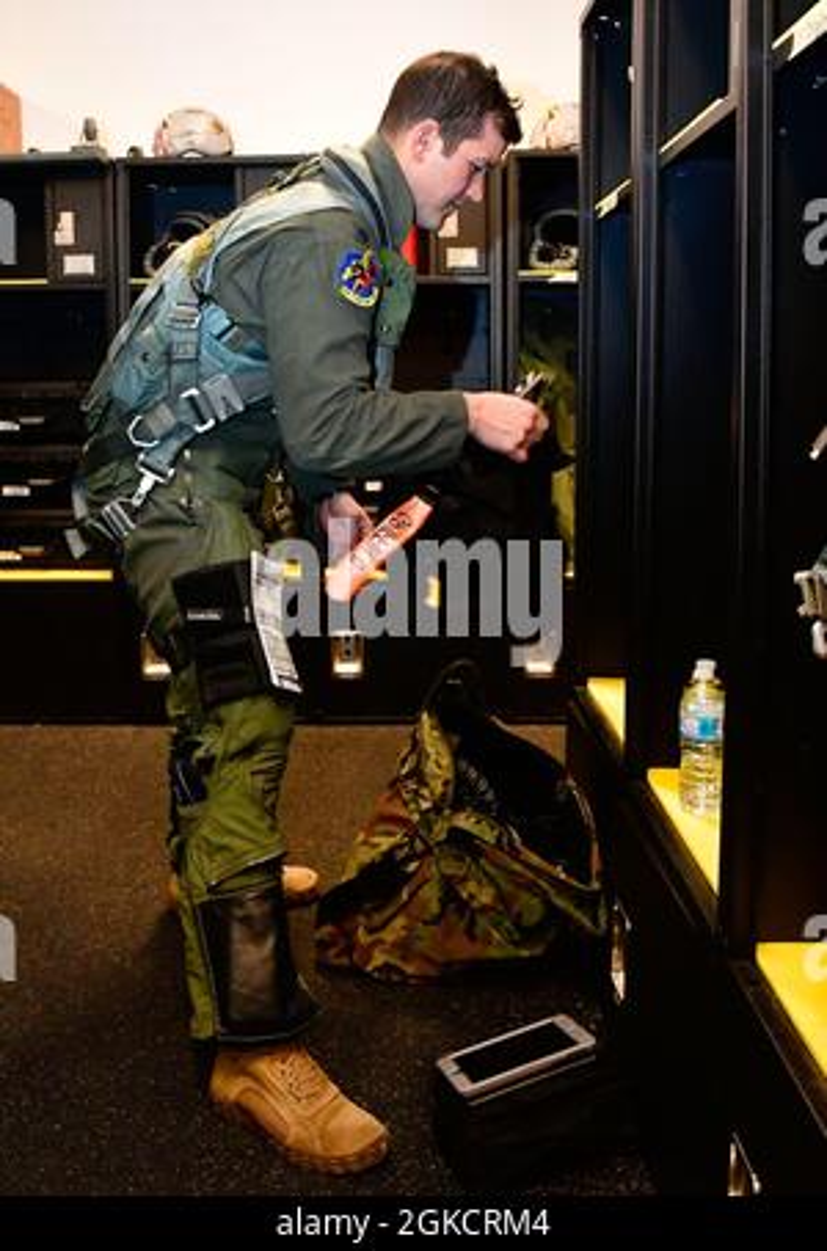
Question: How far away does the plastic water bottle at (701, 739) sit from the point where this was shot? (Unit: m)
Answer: Around 2.88 meters.

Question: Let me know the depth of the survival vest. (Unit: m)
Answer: The camera is 3.05 meters from the survival vest.

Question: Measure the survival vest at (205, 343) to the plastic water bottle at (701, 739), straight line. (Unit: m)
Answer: I get 0.98 meters.

